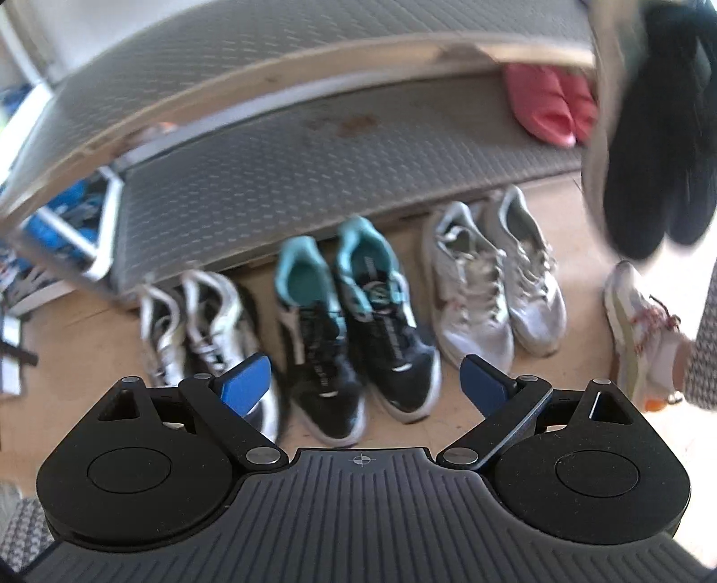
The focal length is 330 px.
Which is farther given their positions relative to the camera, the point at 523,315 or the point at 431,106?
the point at 431,106

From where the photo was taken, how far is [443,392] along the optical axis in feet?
1.412

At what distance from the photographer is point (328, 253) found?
480mm

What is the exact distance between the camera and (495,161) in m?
0.515

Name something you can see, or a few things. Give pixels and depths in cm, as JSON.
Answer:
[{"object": "white sneaker", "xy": [640, 332], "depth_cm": 36.4}]

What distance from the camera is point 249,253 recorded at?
46.0 centimetres

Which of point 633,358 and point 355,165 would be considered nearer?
point 633,358

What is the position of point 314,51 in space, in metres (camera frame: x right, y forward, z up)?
(-0.041, 0.224, 0.188)

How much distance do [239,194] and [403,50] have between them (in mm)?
361

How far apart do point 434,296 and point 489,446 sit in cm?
38.6

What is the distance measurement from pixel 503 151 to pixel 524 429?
22.16 inches

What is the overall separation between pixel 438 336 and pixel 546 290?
0.571 feet

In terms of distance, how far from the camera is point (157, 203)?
19.83 inches

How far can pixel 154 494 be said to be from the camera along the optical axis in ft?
0.143

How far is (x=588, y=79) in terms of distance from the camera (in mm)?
515

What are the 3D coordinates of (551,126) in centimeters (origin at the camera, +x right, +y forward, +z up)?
(34.7, 50.6, 29.2)

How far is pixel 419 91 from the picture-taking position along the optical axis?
0.587 m

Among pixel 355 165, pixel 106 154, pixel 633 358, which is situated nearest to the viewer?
pixel 106 154
